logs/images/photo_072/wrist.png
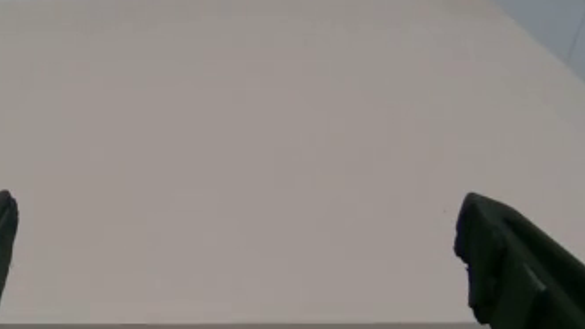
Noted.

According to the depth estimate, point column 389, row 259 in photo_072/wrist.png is 14.8 inches from the camera.
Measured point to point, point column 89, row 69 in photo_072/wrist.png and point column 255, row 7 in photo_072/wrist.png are 9.4 inches apart.
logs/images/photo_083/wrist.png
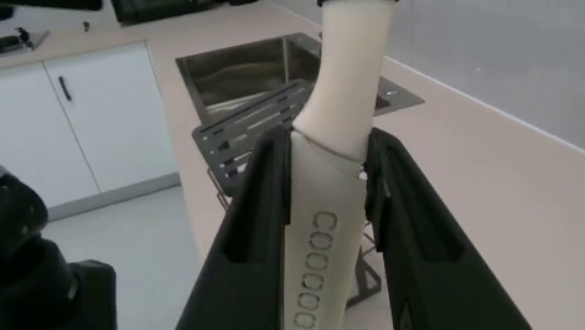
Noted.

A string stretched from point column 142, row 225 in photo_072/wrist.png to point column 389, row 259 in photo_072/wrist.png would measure 6.5 inches.
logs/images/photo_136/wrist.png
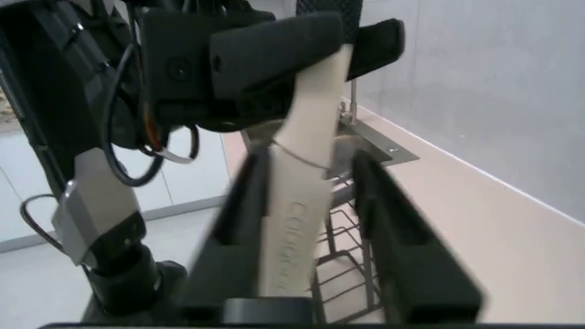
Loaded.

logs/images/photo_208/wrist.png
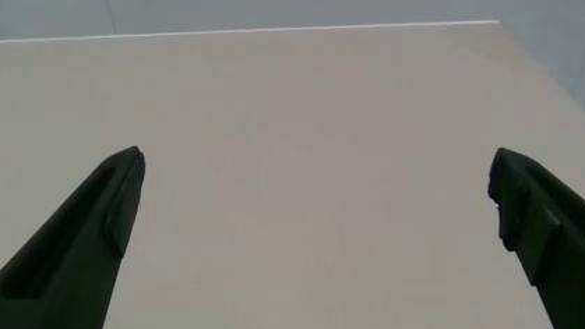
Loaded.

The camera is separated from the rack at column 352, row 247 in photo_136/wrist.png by 20.1 inches.
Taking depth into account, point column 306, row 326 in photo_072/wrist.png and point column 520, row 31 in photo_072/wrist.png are 19.8 inches apart.
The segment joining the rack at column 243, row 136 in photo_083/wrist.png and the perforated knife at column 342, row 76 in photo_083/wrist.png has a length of 9.7 inches.
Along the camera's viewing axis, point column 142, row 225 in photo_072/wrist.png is 15.0 inches out.
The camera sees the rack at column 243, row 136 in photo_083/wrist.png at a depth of 13.7 inches.
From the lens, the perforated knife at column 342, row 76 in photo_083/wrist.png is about 4.2 inches away.
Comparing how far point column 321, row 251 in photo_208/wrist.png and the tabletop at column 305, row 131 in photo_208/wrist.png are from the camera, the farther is the tabletop at column 305, row 131 in photo_208/wrist.png.
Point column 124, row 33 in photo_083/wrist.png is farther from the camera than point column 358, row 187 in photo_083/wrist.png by 63.3 inches.
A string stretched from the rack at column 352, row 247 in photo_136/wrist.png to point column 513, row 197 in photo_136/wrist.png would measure 13.2 inches.
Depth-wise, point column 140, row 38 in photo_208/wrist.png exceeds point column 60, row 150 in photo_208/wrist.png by 7.7 inches.
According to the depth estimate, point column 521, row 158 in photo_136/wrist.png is 24.2 inches from the camera.
